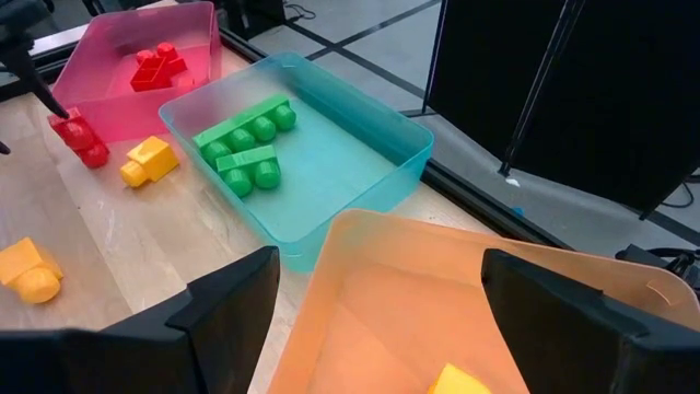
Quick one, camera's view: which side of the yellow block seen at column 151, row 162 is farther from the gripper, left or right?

left

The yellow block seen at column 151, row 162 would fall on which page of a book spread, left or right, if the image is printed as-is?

left

